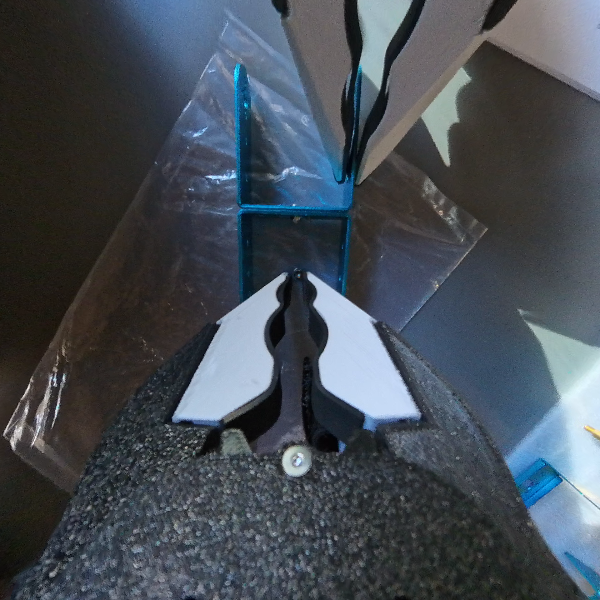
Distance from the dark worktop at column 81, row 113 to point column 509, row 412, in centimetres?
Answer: ~32.1 centimeters
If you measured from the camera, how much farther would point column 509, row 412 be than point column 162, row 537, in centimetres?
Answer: ~13.3 centimeters
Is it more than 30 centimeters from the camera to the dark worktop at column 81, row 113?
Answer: nope
